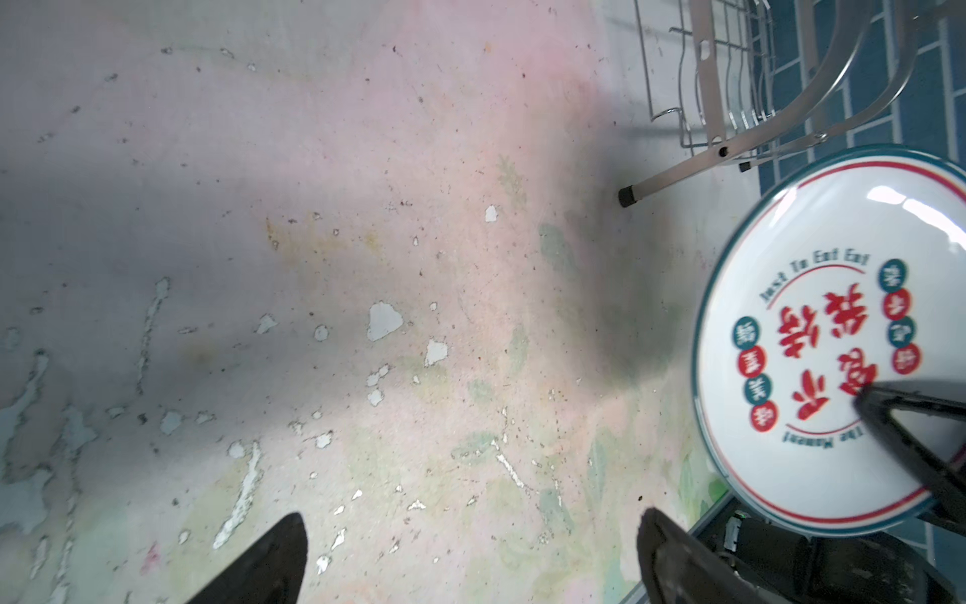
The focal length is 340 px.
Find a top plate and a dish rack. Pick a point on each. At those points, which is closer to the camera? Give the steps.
Top plate: at (830, 309), depth ≈ 18.8 cm
Dish rack: at (739, 61), depth ≈ 47.7 cm
Comparison: 18.8 < 47.7
Closer: top plate
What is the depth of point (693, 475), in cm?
36.0
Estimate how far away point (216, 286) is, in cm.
13.9
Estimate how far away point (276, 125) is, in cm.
15.3
